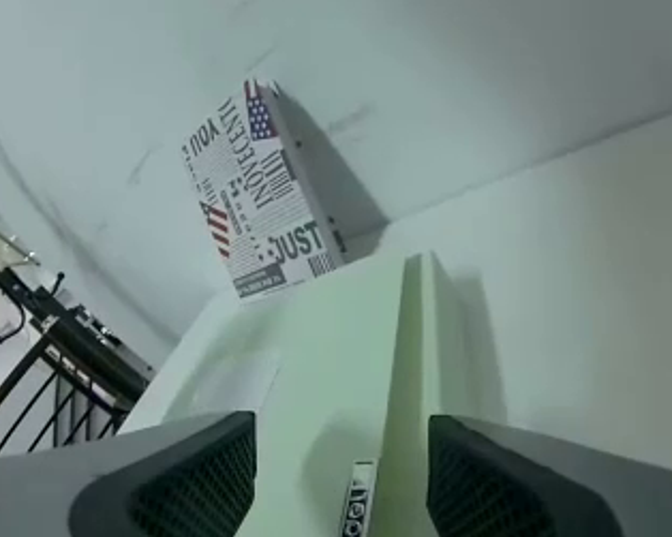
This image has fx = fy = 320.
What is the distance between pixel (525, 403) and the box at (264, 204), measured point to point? 31.1 cm
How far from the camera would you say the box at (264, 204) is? 35.8 cm
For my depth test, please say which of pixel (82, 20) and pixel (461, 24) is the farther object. pixel (82, 20)
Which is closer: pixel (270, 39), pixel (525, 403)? pixel (525, 403)
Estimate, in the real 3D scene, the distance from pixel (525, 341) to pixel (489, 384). 3.7 cm
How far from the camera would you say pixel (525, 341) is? 19.3 cm
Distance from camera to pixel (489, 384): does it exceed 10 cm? yes
